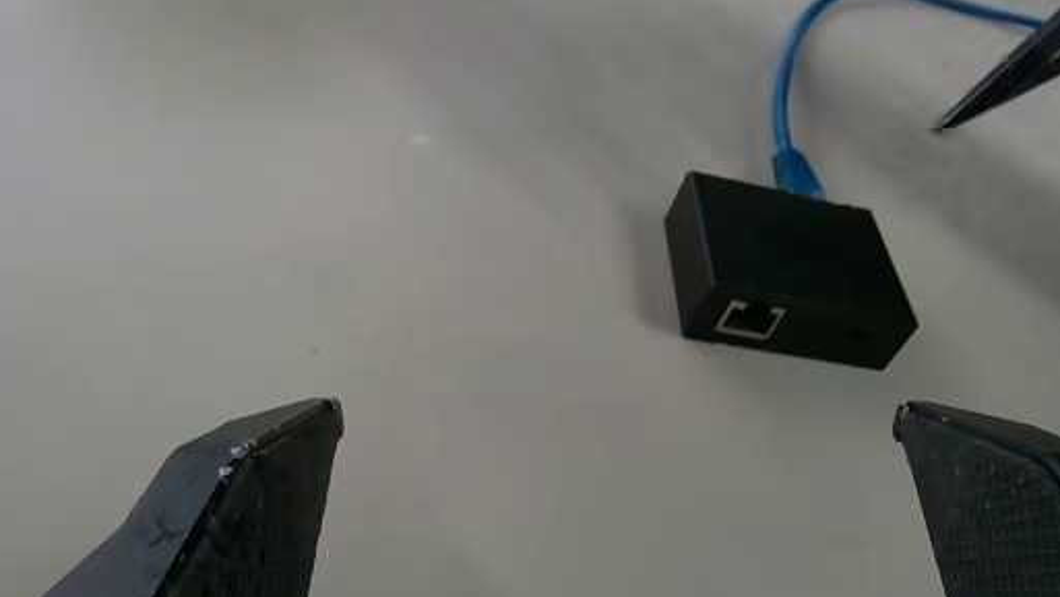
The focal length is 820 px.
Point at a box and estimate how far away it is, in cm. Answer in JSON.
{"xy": [792, 269], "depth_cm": 19.2}
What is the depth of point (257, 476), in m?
0.07
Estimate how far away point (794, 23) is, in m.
0.31
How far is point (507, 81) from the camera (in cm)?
24.3
